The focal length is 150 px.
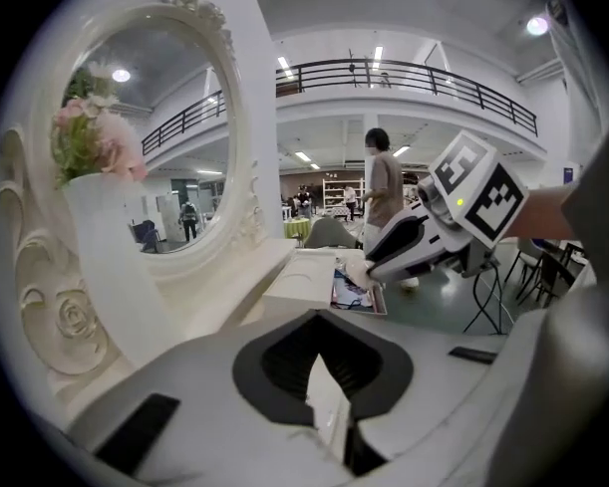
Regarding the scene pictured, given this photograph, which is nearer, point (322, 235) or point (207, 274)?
point (207, 274)

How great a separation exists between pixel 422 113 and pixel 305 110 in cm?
204.8

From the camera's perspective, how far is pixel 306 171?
452.2 centimetres

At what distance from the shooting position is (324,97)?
1.870m

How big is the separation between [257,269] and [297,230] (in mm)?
2788

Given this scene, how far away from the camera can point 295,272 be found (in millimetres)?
406

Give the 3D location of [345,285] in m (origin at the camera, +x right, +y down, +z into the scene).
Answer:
(0.119, 0.124, 0.426)

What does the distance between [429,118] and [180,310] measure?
3.525m

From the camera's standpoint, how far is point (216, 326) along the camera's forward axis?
0.715ft

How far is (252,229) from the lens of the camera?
50.8 cm

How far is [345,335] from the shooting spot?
74 mm

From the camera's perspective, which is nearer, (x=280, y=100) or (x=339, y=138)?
(x=280, y=100)

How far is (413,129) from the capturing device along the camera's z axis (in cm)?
228.1

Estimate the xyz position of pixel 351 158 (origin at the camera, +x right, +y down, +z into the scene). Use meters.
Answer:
(1.437, -2.625, 4.130)

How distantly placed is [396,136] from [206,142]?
4363 mm

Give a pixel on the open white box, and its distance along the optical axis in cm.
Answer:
(307,282), 35.8 cm

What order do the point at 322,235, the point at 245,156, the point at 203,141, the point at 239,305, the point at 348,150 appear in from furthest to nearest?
the point at 348,150, the point at 203,141, the point at 322,235, the point at 245,156, the point at 239,305

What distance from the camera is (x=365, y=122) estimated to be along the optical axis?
1.943 m
